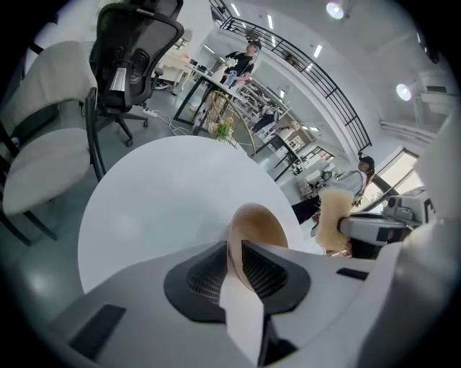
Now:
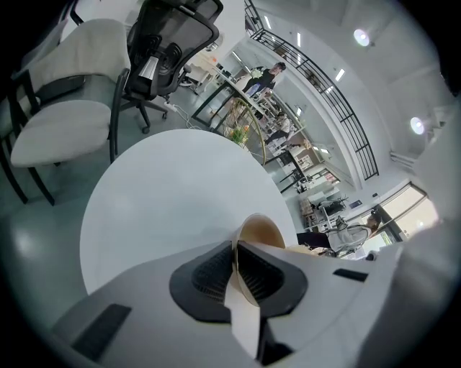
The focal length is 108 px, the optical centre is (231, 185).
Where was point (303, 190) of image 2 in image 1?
[299, 171]
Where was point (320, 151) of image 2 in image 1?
[310, 129]
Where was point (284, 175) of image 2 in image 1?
[278, 159]
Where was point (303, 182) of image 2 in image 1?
[298, 164]
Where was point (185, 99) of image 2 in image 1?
[164, 102]
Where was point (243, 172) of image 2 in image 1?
[231, 170]
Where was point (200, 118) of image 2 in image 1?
[182, 118]
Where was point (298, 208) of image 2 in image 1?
[297, 190]
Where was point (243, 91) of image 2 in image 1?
[221, 83]
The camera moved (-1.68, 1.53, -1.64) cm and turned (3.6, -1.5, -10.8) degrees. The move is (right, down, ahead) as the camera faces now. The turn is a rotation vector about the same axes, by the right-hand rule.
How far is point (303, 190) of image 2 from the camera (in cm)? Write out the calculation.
Same point in image 1: (299, 171)
Lens distortion: too large to triangulate
Depth ≈ 409.2 cm
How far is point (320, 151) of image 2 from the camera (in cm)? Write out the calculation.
Same point in image 1: (310, 129)
Lens distortion: too large to triangulate
Depth ≈ 397.5 cm
